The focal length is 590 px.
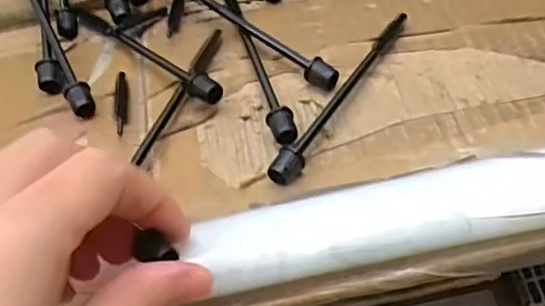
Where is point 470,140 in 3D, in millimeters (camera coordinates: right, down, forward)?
(73, -5, 220)

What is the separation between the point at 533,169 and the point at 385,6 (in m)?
0.107

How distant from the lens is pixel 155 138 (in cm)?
23.2

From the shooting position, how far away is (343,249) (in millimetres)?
187

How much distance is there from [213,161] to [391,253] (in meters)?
0.078

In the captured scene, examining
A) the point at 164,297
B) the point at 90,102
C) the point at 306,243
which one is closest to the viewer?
the point at 164,297

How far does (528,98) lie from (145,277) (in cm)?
16.0

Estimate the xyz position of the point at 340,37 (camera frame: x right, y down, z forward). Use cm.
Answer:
(3.0, -5.1, 26.2)

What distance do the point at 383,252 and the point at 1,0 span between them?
0.222 metres

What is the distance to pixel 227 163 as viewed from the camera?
0.227m

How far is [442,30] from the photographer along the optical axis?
0.257 m

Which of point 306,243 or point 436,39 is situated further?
point 436,39

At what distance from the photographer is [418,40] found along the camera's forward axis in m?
0.255

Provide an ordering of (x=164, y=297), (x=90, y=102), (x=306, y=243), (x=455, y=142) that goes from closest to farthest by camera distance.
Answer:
(x=164, y=297)
(x=306, y=243)
(x=455, y=142)
(x=90, y=102)

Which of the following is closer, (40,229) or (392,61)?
(40,229)

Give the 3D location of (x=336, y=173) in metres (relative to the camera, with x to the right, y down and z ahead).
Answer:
(0.023, 0.008, 0.217)

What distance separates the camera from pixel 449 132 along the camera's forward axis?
224 mm

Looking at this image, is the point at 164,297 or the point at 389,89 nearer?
the point at 164,297

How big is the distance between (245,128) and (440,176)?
79 millimetres

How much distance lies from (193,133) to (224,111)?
0.016 metres

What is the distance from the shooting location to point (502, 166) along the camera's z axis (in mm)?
199

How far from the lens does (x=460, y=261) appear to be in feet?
0.640

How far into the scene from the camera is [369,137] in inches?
8.97
